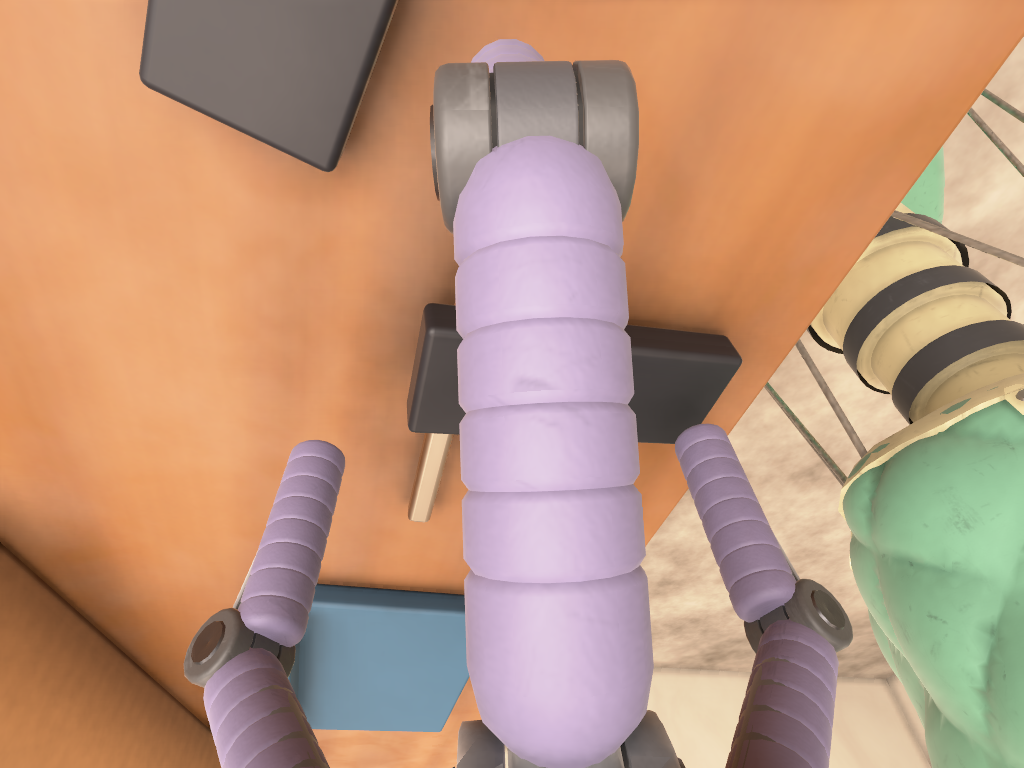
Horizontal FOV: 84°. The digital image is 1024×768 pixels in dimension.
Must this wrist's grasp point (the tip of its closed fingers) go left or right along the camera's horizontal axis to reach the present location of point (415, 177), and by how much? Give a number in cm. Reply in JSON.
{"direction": "left", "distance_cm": 2.1}

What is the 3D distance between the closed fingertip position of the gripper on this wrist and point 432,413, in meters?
0.03

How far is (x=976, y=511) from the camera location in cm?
32.3

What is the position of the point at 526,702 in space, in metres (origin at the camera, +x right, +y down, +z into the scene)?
(0.001, 0.021, 0.037)

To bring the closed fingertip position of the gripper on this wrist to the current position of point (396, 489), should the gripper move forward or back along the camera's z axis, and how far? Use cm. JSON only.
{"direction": "forward", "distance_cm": 6.6}

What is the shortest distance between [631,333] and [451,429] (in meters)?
0.05

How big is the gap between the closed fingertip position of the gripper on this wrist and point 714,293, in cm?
6.0

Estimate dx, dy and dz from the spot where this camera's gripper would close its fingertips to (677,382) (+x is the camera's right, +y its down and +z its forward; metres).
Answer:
(0.045, 0.005, 0.020)

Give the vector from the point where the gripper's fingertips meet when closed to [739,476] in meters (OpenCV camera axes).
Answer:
(0.054, 0.028, 0.004)

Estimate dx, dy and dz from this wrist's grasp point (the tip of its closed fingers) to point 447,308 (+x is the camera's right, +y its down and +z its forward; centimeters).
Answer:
(-1.5, -1.2, 0.2)

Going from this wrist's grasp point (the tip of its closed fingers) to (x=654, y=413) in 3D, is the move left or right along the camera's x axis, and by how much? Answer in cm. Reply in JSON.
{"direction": "right", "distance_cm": 4.0}

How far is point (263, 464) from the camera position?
7.26 inches

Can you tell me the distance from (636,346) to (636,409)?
2.2 centimetres

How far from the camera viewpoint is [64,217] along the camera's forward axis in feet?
0.41

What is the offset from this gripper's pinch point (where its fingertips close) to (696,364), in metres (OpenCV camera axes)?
(0.048, 0.001, 0.016)

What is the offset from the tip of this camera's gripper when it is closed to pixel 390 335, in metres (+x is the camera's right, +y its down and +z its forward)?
(-0.032, -0.007, 0.022)

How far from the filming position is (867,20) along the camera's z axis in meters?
0.11

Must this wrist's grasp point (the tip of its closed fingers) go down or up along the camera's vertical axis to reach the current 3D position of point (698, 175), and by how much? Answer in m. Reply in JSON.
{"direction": "up", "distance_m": 0.041}

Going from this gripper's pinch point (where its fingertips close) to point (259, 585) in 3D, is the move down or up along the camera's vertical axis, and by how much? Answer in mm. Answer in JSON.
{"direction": "down", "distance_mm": 46}

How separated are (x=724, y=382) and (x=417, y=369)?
0.271 ft
